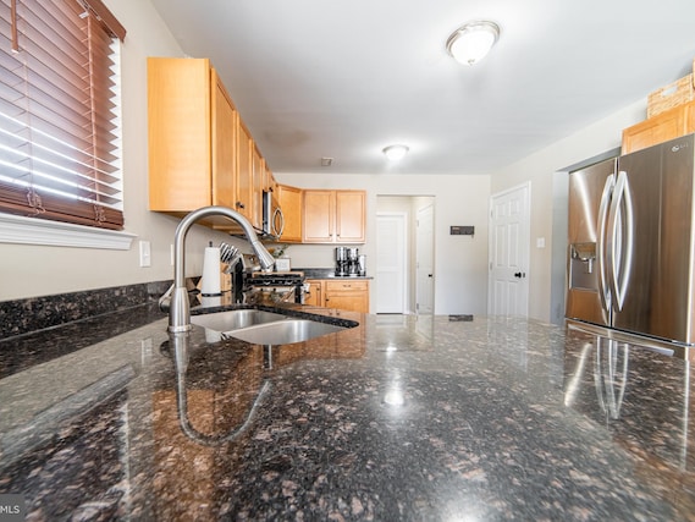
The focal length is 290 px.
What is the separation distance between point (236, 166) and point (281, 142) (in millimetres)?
1552

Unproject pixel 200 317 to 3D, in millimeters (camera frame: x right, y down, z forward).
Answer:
(-651, 247, 1241)

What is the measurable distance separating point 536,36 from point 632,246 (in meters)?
1.37

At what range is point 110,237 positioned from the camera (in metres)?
1.08

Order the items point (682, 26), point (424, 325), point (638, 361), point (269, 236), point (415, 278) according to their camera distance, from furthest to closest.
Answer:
point (415, 278) → point (269, 236) → point (682, 26) → point (424, 325) → point (638, 361)

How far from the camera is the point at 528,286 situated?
364 centimetres

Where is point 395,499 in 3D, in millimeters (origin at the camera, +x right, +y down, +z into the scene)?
(38, 194, 240)

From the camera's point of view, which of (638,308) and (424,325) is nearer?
(424,325)

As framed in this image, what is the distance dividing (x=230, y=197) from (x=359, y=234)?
2.66 m

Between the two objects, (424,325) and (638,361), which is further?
(424,325)

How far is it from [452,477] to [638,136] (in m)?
2.89

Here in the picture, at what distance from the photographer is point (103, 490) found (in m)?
0.23

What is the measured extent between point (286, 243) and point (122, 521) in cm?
405

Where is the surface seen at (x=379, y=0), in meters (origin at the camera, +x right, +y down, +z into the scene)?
(0.15, -1.27, 1.42)

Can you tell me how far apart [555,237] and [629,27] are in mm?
2050

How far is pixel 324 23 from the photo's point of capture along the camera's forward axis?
5.12ft

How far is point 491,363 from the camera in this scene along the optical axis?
590mm

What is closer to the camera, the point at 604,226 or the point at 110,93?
the point at 110,93

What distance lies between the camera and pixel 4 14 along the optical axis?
709mm

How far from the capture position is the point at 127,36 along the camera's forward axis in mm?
1227

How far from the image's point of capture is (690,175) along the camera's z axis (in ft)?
5.42

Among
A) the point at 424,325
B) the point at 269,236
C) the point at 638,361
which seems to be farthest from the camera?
the point at 269,236

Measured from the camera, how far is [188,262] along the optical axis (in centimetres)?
183
